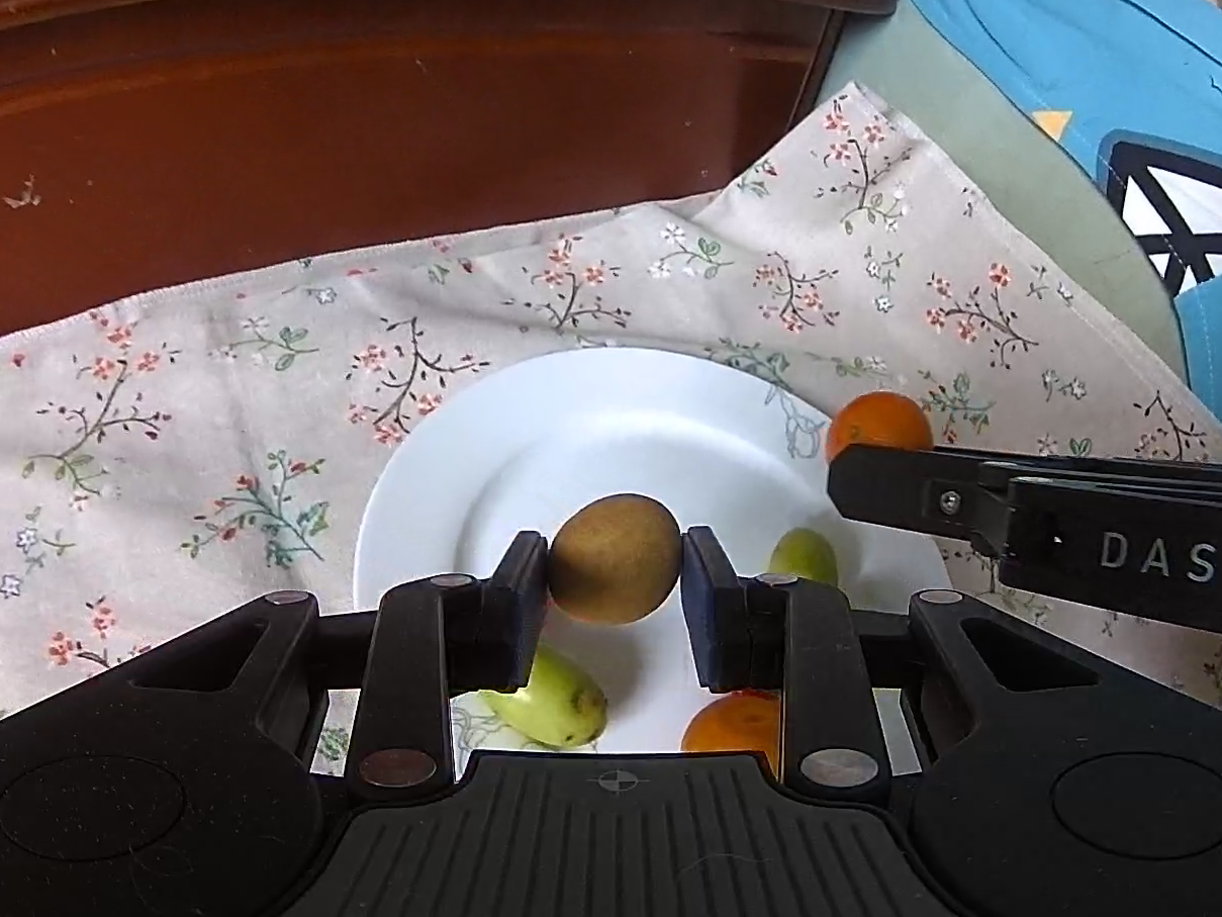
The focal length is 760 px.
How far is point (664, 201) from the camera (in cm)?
38.6
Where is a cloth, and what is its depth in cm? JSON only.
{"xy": [42, 505], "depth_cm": 20.1}
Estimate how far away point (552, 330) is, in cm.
31.4
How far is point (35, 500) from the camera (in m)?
0.20
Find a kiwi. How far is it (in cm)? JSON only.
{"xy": [616, 554], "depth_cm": 14.1}
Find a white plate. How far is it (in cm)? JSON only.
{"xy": [559, 432], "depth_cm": 27.6}
